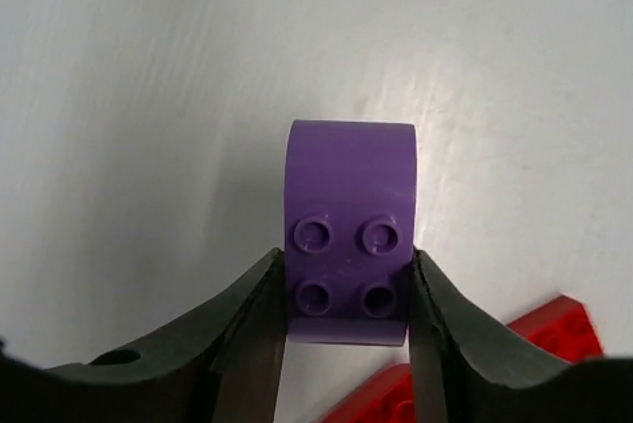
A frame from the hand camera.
the purple lego at pixel column 351, row 169 end-to-end length - 0.06 m.
width (the purple lego at pixel column 351, row 169) - 0.03 m.
